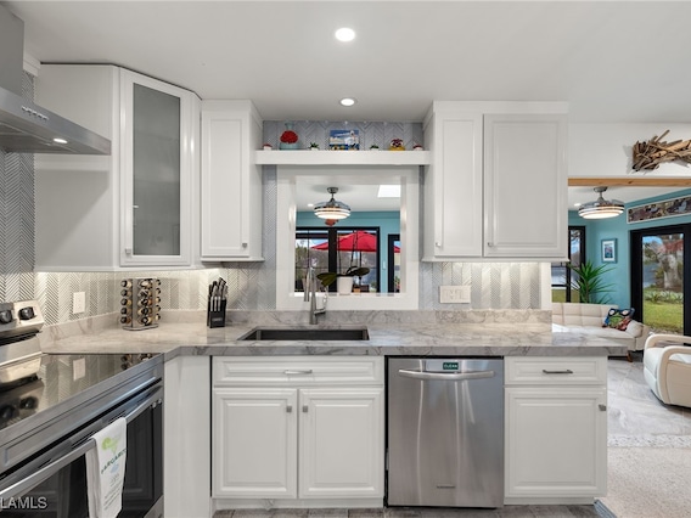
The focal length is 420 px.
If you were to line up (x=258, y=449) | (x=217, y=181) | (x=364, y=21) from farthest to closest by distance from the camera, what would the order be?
(x=217, y=181) > (x=258, y=449) > (x=364, y=21)

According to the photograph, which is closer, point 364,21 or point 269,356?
point 364,21

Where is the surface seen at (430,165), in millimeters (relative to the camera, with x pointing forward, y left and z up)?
(2618, -535, 587)

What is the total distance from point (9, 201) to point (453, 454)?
2.43 meters

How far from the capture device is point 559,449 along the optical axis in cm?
211

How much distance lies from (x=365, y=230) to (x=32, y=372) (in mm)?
5946

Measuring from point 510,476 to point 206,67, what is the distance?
103 inches

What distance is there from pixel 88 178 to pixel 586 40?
2421mm

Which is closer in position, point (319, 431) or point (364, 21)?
point (364, 21)

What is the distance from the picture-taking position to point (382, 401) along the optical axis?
83.6 inches

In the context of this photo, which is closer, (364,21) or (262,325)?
(364,21)

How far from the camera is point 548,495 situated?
6.97ft

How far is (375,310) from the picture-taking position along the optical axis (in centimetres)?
281

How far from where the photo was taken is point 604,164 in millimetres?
2855

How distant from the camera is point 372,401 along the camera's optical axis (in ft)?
6.96

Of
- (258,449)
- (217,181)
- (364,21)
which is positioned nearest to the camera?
(364,21)

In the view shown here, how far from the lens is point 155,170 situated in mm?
2263

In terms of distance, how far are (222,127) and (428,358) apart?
5.86 ft

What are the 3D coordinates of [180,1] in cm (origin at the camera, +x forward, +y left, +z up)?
(162, 64, 100)

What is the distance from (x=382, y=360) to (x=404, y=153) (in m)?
1.30

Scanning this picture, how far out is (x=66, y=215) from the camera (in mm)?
2052

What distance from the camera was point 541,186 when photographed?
244 cm

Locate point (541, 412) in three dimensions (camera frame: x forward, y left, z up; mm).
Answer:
(2121, -1011, -791)
